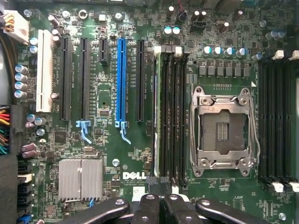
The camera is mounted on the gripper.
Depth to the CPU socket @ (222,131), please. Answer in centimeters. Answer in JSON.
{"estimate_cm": 21.2}
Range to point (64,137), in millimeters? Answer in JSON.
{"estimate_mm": 203}
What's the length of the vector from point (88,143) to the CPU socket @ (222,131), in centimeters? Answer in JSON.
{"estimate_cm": 15.3}
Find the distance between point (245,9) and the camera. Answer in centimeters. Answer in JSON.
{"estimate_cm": 21.8}
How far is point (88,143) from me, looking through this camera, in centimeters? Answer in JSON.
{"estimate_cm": 20.5}
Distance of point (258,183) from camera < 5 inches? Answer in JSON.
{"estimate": false}
